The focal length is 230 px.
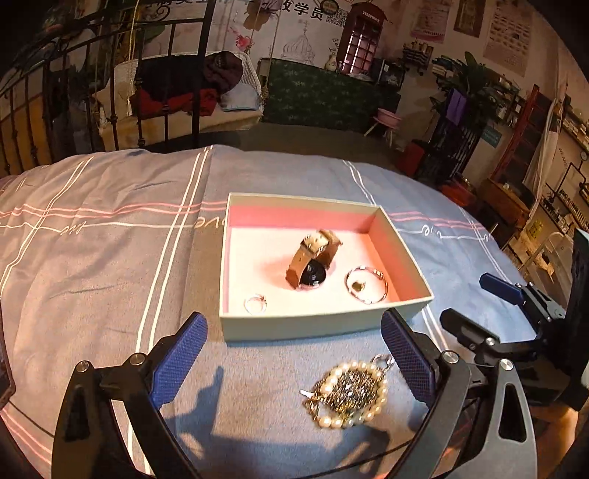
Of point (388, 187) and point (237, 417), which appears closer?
point (237, 417)

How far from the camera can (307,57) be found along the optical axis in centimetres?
202.3

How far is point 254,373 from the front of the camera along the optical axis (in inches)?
6.35

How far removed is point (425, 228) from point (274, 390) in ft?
1.180

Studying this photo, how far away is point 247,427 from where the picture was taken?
0.126m

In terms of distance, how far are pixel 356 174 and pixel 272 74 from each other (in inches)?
82.41

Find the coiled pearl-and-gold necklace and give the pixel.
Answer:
(348, 394)

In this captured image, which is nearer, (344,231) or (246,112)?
(344,231)

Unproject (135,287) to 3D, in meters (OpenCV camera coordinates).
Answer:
(-0.170, 0.041, 0.195)

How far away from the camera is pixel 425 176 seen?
1813mm

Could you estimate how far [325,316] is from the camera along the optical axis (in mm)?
166

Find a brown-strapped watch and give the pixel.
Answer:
(311, 264)

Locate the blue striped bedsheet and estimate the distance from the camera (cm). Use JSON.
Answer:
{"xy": [110, 258], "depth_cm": 20.8}

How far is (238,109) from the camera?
119.9 centimetres

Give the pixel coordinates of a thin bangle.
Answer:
(366, 286)

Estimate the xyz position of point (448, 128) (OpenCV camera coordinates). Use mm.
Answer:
(1300, -1016, 1377)

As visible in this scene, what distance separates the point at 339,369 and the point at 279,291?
3.84 inches

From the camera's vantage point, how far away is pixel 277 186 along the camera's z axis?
1.193 ft

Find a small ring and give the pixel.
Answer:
[255, 304]

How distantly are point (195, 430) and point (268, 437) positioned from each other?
0.055 metres

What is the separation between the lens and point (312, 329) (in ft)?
0.590

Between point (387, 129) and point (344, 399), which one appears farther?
point (387, 129)
